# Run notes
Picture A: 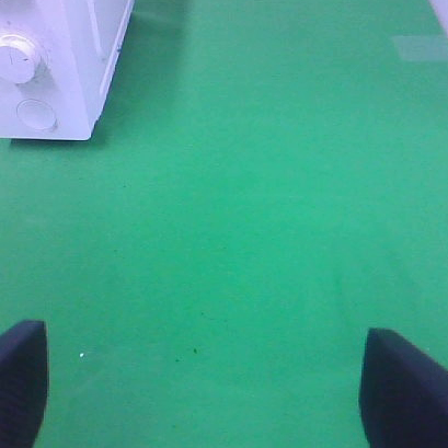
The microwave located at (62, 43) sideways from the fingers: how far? Left by 0.113 m.
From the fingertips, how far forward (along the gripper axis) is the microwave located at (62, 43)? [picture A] 0.371 m.
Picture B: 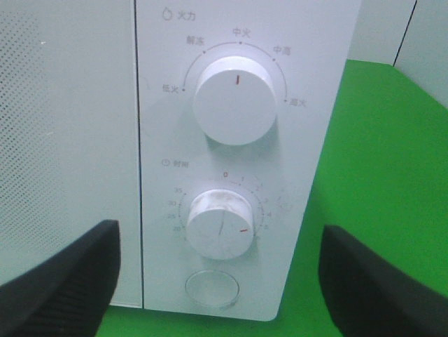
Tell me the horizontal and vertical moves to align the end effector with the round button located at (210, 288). Left by 0.007 m / down by 0.091 m.
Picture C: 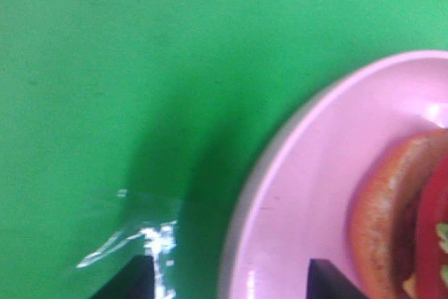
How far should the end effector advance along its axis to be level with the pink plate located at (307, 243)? 0.071 m.
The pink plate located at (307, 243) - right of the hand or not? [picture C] Yes.
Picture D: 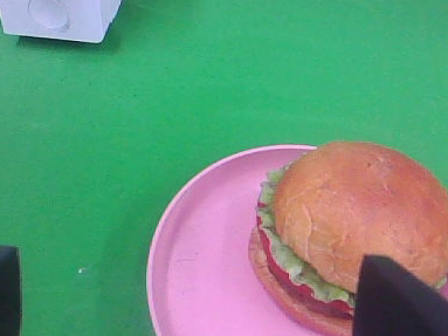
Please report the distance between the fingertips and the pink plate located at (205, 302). 0.268 m.
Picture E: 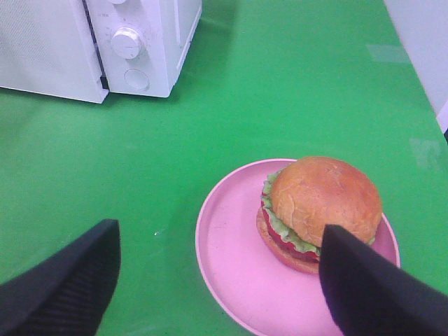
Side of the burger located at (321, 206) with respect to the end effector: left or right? Right.
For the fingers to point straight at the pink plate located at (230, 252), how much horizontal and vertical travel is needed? Right by 0.012 m / down by 0.160 m.
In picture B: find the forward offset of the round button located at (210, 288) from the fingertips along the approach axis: 0.082 m.
